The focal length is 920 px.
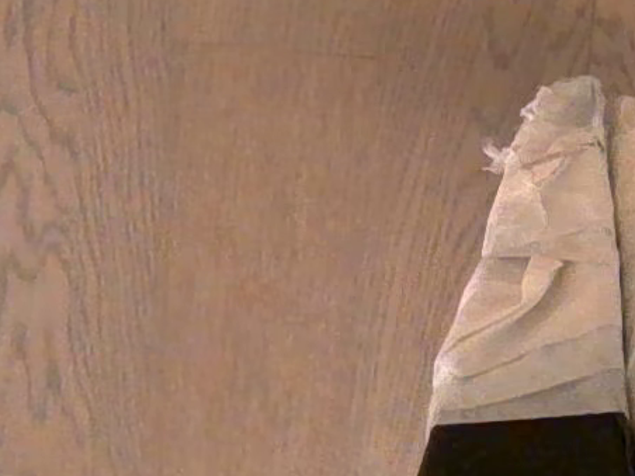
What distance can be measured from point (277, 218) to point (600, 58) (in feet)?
0.747

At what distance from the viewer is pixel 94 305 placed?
633 mm

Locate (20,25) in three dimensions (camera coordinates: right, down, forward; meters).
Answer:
(-0.184, -0.136, 0.619)

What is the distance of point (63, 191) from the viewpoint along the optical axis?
0.628m

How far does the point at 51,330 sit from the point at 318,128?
0.713 ft

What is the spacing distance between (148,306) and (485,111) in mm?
249

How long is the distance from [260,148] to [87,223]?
0.122 metres

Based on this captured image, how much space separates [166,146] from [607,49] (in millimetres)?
285

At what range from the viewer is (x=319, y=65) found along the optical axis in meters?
0.580

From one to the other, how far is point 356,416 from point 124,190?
206 millimetres

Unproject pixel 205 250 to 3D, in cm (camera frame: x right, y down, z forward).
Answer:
(-6.7, 0.7, 61.2)

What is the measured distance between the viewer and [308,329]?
0.604 metres

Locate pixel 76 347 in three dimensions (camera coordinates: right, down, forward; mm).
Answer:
(-149, 68, 640)

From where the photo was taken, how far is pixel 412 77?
22.37 inches

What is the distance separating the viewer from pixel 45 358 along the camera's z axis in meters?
0.645

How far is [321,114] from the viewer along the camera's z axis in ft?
1.916

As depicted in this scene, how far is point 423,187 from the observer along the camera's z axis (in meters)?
0.576

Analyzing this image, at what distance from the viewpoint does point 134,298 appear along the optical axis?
627 mm
